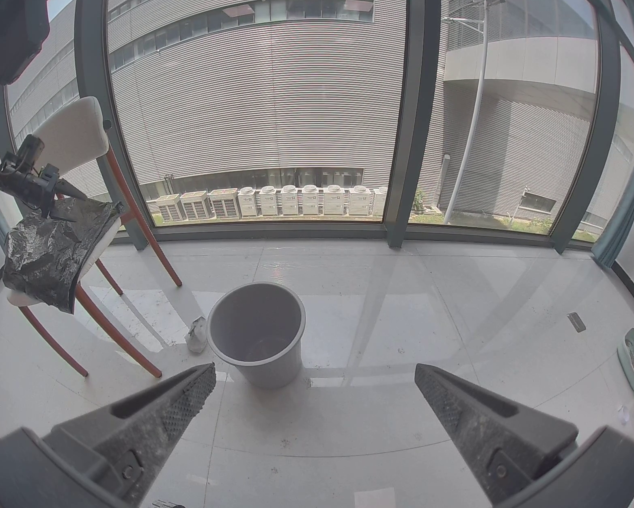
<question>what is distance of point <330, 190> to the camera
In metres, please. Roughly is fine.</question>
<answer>1.03 metres</answer>
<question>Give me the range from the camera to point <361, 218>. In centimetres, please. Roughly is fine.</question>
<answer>113 centimetres</answer>
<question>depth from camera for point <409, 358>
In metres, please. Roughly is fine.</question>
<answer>0.59 metres</answer>
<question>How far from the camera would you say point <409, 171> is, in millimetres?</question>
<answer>808 millimetres</answer>
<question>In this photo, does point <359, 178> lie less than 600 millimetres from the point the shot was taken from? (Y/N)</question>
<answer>N</answer>
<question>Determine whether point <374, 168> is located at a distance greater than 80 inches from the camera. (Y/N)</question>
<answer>N</answer>
